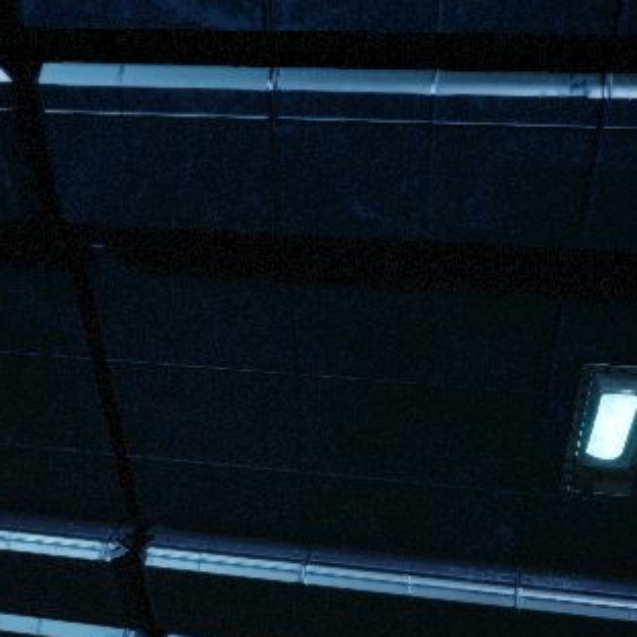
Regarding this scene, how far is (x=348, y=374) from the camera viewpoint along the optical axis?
396 centimetres

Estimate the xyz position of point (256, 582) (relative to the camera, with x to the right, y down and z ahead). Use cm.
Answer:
(-44, 191, 455)

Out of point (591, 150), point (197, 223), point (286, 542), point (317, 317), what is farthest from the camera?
point (286, 542)

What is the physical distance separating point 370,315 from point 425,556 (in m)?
1.95

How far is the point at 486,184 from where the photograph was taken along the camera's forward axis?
10.3 ft

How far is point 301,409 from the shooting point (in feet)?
13.5

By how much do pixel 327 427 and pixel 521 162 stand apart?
1.99m

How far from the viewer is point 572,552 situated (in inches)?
163

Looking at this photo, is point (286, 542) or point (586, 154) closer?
point (586, 154)

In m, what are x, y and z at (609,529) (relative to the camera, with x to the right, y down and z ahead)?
(1.91, 1.39, 4.01)

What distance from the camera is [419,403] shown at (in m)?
3.93

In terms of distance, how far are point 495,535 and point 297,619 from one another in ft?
5.26

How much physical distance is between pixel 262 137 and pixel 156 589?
338 cm

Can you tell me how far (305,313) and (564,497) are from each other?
202 cm

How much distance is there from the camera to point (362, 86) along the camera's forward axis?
3117 mm

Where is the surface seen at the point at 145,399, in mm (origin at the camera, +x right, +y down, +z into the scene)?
(-1115, 553, 4346)

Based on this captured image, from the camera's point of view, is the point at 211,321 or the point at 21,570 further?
the point at 21,570

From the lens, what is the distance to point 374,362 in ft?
12.8

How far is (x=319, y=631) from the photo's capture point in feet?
15.2

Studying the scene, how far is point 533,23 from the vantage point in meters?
2.85

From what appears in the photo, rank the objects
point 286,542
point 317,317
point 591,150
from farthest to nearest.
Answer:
point 286,542, point 317,317, point 591,150

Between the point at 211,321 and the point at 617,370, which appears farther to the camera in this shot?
the point at 211,321

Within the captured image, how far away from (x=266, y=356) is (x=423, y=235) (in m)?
1.28
